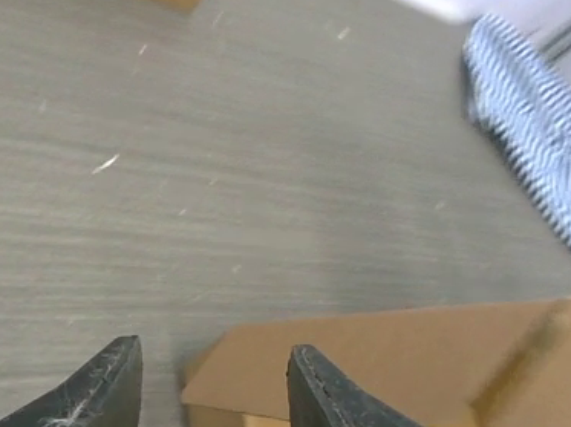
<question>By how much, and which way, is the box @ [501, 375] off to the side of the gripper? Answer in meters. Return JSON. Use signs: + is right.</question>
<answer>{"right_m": 0.083}</answer>
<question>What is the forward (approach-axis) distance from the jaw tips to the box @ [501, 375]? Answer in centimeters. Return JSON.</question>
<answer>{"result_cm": 0.5}</answer>
